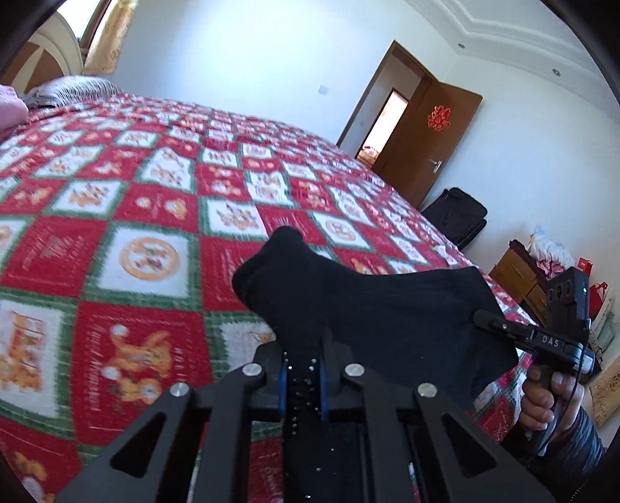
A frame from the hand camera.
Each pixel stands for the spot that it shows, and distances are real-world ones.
The segment joining the spot at pixel (x=213, y=378) and the spot at pixel (x=294, y=218) has a length of 263 mm.
The spot at pixel (x=213, y=378) has a depth from the camera of 128 mm.
The distance between the lens and the spot at pixel (x=294, y=218) is 347 mm.
The depth at the spot at pixel (x=403, y=196) is 2574 mm.
The spot at pixel (x=159, y=148) lies at roughly 342 mm from the camera.
The vector from the spot at pixel (x=403, y=196) to the spot at pixel (x=173, y=390) has a length of 2933 mm.
Between the spot at pixel (x=159, y=148) and the spot at pixel (x=211, y=267), the distance is 318 mm.
Subtracting the depth of the spot at pixel (x=173, y=390) from that of the spot at pixel (x=211, y=267) gives 139 mm.
